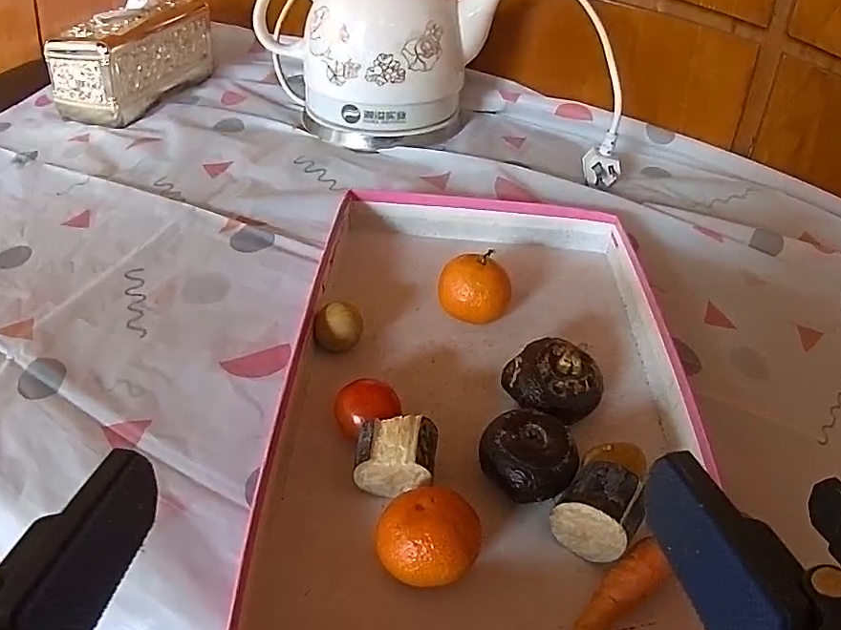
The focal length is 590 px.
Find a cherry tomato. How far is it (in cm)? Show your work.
Pixel: (364, 404)
Edges: (334, 418), (393, 388)
Size in pixels = √((393 − 334)² + (418 − 388)²) = 66 px
Real size ≈ 2.9 cm
Depth = focal length × real size ÷ size in pixels = 590 × 2.9 ÷ 66 = 25.9 cm
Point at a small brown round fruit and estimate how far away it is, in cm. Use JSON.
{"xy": [338, 327], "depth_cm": 28.8}
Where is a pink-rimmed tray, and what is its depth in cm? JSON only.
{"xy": [658, 323], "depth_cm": 29.3}
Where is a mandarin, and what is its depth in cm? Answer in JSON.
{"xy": [429, 535], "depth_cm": 18.7}
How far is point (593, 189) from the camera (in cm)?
42.7
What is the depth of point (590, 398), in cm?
26.0
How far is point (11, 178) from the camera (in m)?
0.45
